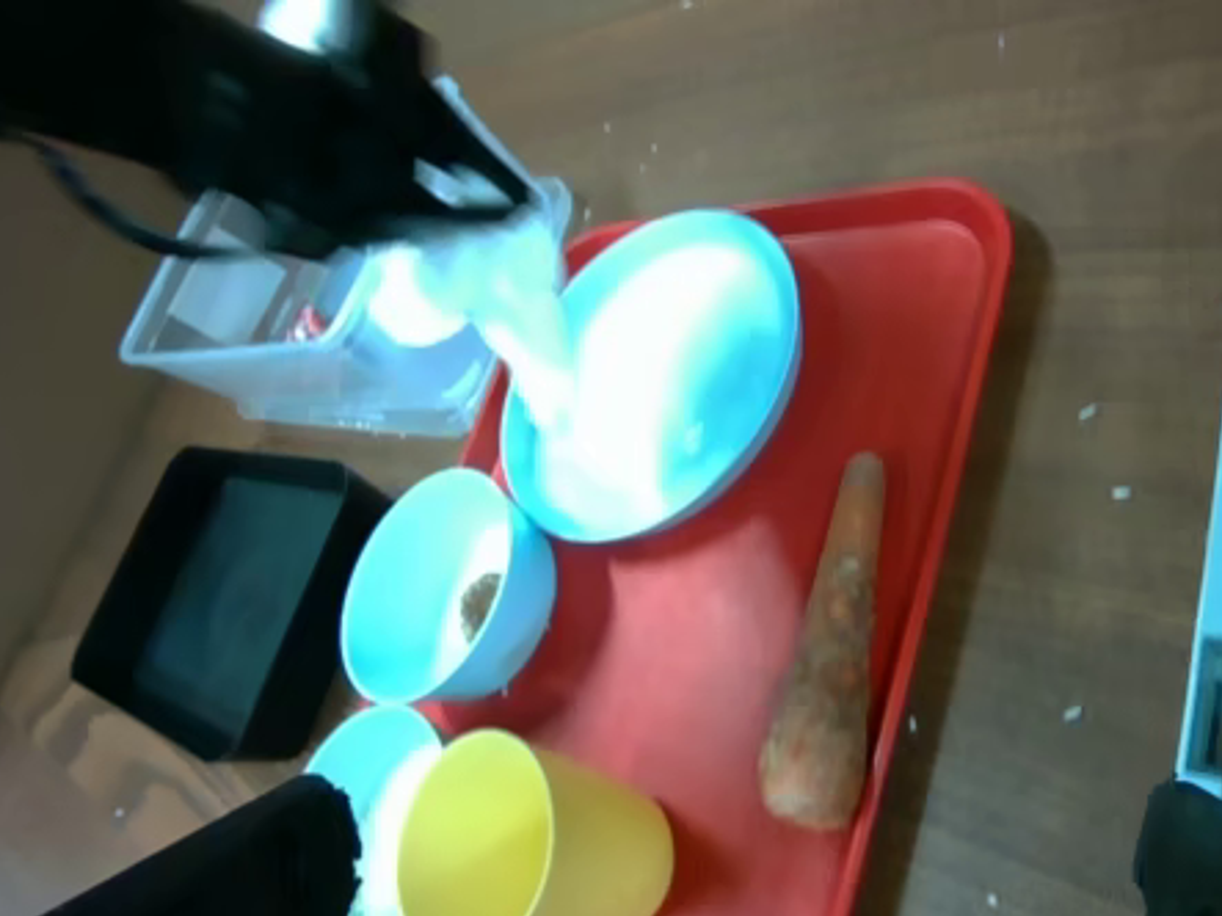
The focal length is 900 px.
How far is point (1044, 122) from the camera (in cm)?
39.9
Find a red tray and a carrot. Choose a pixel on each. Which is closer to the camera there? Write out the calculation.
Red tray: at (644, 691), depth ≈ 39.2 cm
Carrot: at (815, 746), depth ≈ 30.2 cm
Depths: 30.2 < 39.2
Closer: carrot
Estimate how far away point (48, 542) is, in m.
0.81
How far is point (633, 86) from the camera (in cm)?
60.2
